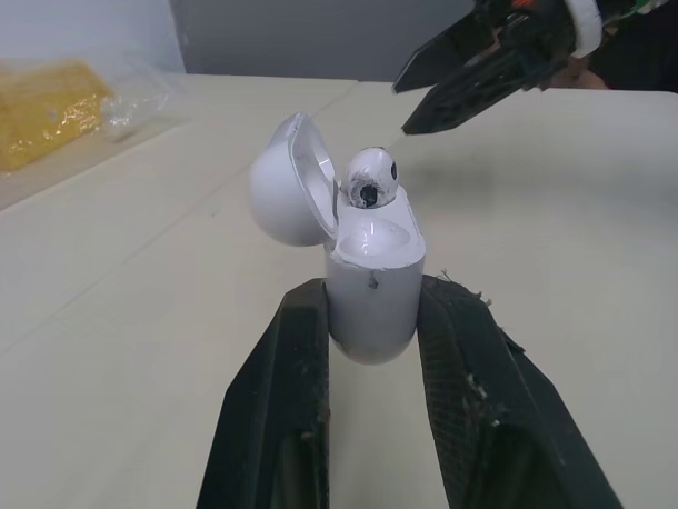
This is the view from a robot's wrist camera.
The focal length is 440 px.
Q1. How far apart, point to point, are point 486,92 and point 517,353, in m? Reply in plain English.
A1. Around 0.208 meters, point to point.

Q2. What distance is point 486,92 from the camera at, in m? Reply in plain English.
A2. That's 0.240 meters.

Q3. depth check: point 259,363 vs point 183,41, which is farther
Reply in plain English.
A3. Point 183,41 lies farther out.

